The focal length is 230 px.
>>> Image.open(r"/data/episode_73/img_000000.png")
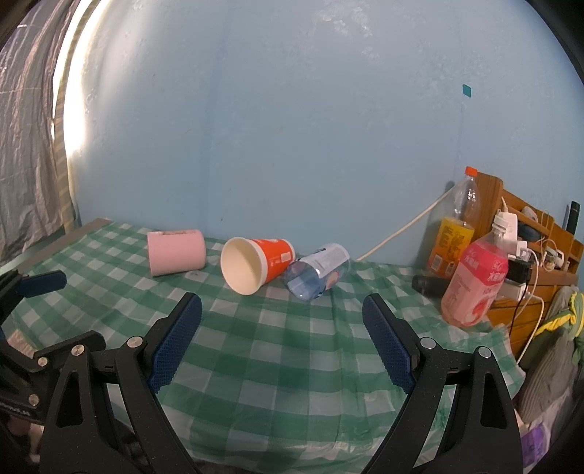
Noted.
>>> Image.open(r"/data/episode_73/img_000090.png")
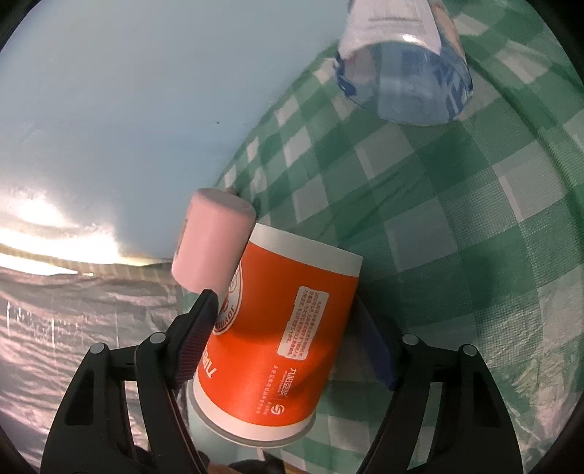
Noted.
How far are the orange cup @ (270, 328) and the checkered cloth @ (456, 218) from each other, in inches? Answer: 3.7
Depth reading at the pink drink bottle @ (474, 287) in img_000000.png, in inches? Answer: 9.8
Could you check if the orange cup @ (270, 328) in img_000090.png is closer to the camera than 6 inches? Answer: yes
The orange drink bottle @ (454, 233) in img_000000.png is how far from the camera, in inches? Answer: 14.3
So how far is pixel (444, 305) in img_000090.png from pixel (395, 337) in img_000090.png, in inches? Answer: 1.2
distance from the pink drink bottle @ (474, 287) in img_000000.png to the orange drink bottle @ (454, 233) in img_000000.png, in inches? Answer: 6.0
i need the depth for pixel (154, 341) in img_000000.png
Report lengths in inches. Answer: 2.6
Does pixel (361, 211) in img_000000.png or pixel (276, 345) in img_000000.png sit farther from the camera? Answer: pixel (361, 211) in img_000000.png
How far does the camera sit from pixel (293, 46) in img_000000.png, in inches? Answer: 12.9
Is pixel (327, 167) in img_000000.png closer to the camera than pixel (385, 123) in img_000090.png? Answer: no
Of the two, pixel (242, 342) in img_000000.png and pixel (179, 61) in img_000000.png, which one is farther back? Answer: pixel (179, 61) in img_000000.png
